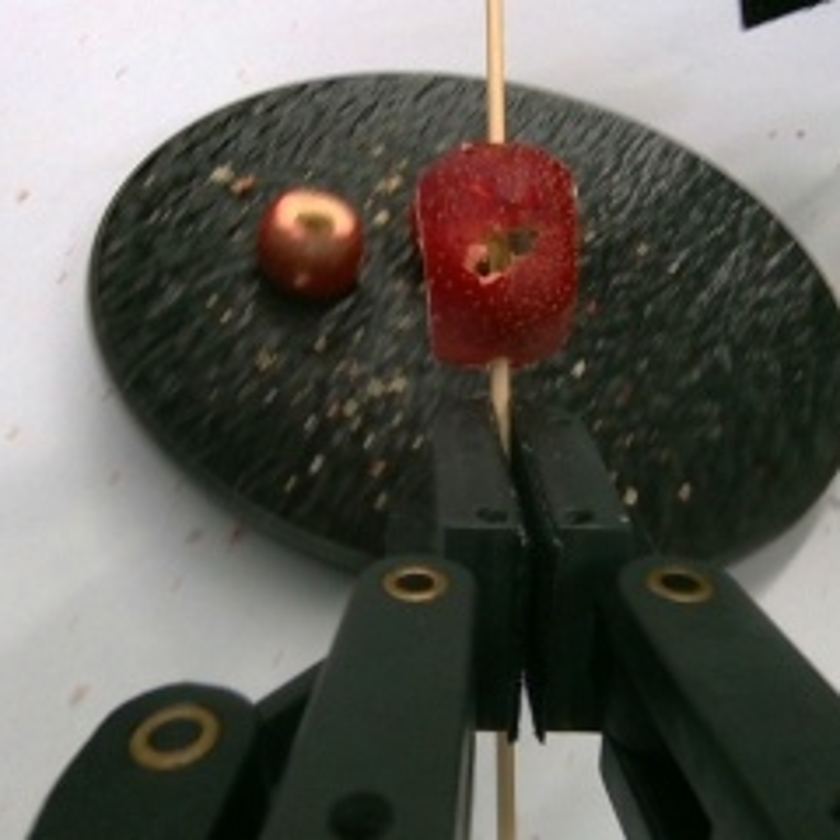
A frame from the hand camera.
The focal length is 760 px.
<question>Length of the straight line joining the dark round plate at pixel (285, 393) and the small whole red fruit at pixel (313, 250)?
(A) 1.0 inches
(B) 0.6 inches
(C) 0.3 inches
(D) 1.7 inches</question>
<answer>D</answer>
<question>Does the small whole red fruit at pixel (313, 250) fit in 0.4 inches of space side to side?
(A) Yes
(B) No</question>
<answer>B</answer>
<question>At what distance from the camera does the dark round plate appear?
(A) 33.8 inches
(B) 12.1 inches
(C) 20.3 inches
(D) 7.3 inches</question>
<answer>D</answer>
